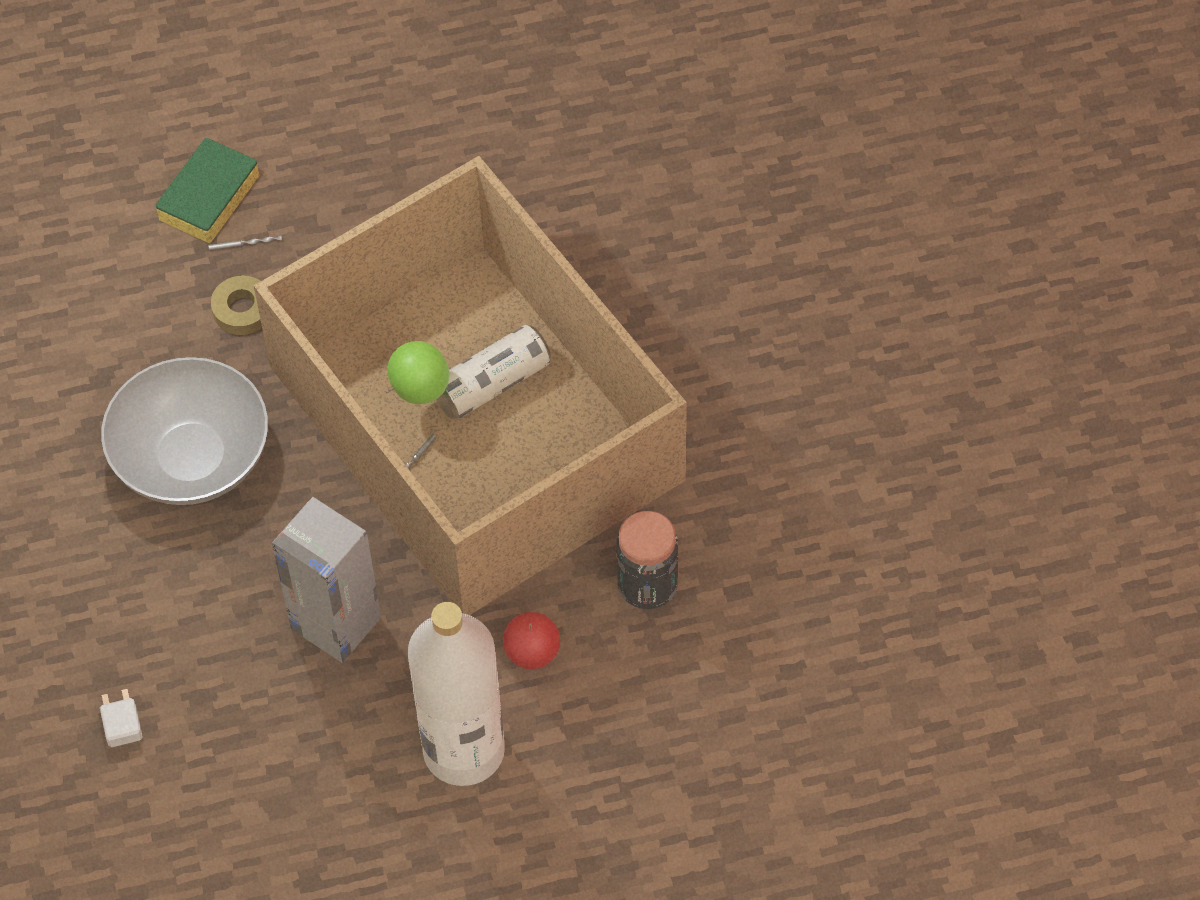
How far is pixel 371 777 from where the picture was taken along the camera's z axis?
3.388 meters

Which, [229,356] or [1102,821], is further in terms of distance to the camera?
[229,356]

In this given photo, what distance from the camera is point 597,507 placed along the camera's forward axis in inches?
136.92

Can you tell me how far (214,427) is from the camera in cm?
360.5

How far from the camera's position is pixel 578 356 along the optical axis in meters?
3.627

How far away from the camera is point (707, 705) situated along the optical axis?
3424mm

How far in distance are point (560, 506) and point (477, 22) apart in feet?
2.497

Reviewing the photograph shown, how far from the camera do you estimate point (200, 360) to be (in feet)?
11.774

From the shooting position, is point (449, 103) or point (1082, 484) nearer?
point (1082, 484)

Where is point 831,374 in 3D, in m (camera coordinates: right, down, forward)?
(0.265, -0.086, 3.631)

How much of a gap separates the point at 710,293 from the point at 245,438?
56.5 cm

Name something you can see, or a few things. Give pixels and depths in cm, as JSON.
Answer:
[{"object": "bowl", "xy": [185, 430], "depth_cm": 360.4}, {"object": "can", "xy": [494, 371], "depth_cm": 358.0}]

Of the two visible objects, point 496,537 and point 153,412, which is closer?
point 496,537

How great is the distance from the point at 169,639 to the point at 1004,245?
1072mm

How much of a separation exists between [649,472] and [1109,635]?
532 mm

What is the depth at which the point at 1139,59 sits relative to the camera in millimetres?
3849

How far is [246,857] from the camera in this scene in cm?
334.4

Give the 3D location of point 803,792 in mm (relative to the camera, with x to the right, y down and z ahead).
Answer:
(216, 364, 3371)
